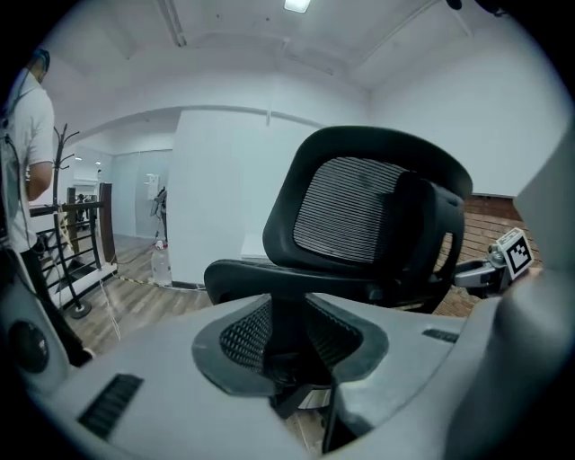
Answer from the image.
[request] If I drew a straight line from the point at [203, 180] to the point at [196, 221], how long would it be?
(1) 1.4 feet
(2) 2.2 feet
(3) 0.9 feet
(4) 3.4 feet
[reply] 1
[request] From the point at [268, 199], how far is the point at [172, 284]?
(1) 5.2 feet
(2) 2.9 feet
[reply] 1
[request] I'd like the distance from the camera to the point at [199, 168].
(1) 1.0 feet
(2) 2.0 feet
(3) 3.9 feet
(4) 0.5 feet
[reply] 3
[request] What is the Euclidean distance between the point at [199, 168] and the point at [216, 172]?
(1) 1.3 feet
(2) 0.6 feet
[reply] 2
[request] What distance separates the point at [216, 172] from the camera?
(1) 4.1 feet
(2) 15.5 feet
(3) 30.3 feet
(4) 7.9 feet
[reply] 1
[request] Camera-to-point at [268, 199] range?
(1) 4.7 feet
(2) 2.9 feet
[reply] 1
